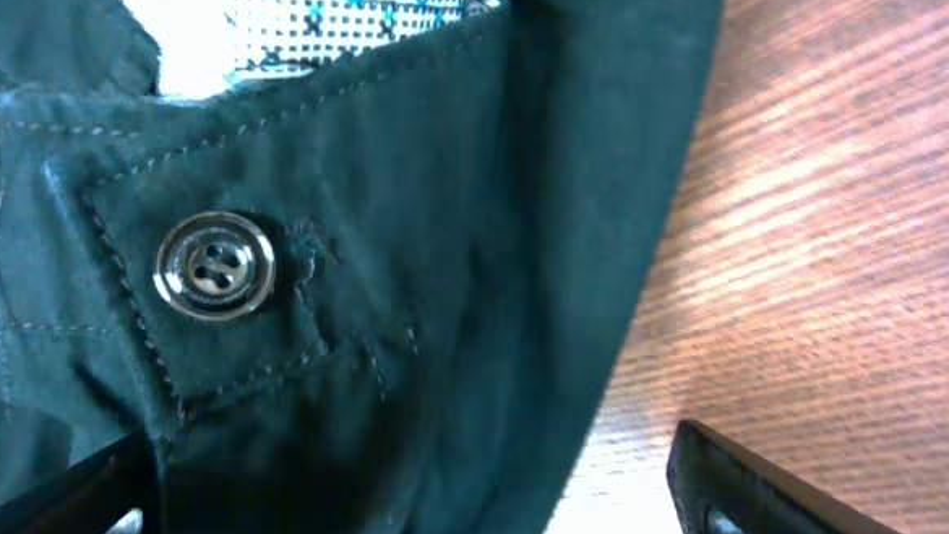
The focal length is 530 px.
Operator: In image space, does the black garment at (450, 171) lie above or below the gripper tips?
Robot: above
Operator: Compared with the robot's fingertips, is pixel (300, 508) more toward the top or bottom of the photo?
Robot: bottom
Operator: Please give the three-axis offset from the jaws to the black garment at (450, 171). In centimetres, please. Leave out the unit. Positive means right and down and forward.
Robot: [0.4, -4.4, 2.2]
